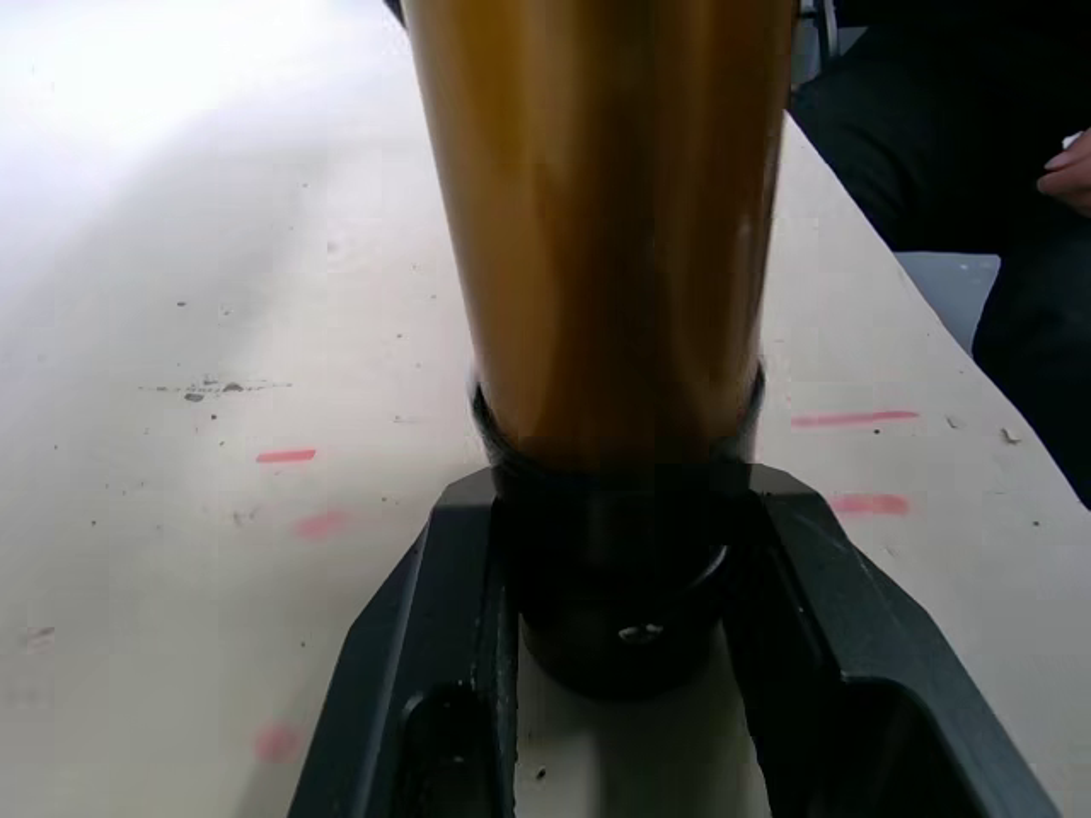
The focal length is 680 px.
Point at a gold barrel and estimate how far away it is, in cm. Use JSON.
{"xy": [607, 370], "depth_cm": 5.7}
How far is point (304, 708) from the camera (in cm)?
8.7
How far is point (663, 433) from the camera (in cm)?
6.1
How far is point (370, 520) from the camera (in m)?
0.11
